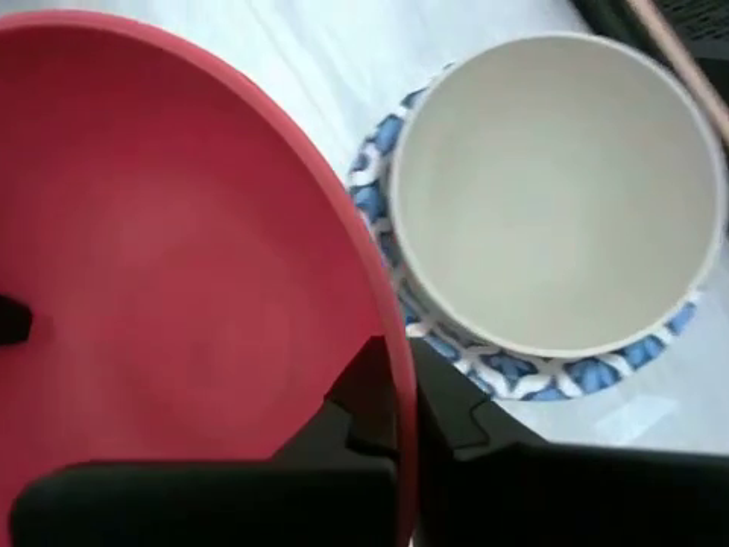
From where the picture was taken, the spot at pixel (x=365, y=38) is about 14.0 inches away.
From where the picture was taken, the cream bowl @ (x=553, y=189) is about 11.8 inches away.
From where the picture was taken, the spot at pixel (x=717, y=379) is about 12.4 inches away.
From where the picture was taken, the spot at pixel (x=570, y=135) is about 10.9 inches away.
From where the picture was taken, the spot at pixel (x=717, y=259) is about 12.8 inches away.
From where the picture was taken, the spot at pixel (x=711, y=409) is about 12.3 inches away.
